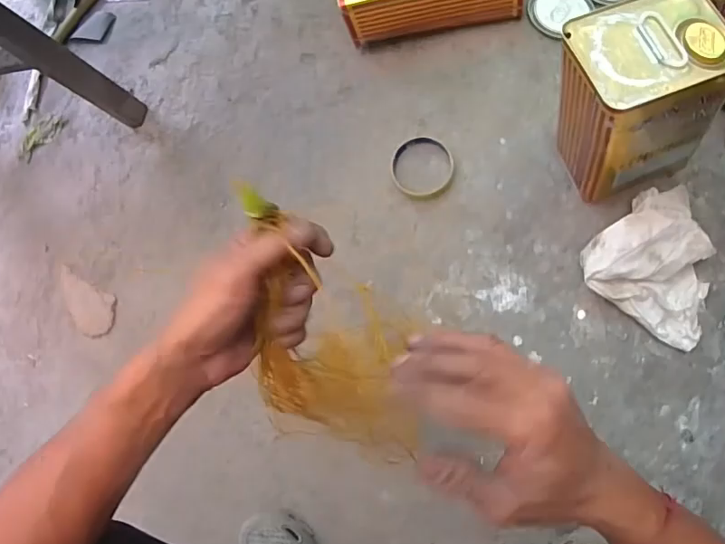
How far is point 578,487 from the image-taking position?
0.276 metres

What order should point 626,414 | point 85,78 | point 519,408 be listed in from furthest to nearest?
point 85,78 > point 626,414 > point 519,408

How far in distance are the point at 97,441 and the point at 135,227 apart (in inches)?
23.45

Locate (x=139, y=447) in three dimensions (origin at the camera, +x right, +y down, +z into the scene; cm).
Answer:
(-14.5, 11.4, 32.8)

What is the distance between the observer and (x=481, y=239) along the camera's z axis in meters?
0.694

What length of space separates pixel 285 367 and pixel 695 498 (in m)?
0.527

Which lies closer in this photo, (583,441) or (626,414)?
(583,441)

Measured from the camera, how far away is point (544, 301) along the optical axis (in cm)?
65.5

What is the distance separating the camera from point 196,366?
12.95 inches

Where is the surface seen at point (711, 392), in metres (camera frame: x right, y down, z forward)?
(0.426, 0.139, 0.567)

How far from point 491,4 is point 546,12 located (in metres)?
0.096

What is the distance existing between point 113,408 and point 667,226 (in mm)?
579

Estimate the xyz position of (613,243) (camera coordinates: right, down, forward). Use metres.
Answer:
(0.287, -0.035, 0.590)

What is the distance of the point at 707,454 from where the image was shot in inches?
21.72

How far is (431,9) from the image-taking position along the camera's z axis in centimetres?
70.4

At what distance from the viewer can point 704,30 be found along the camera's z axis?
41.4cm

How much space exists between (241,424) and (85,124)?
2.062 feet

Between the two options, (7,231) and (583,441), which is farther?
(7,231)

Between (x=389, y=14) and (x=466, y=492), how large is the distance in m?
0.640

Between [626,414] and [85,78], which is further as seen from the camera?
[85,78]

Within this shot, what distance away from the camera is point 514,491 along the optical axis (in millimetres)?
268

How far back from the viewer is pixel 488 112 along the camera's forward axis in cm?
73.3

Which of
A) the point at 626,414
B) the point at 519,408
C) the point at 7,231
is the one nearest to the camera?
the point at 519,408
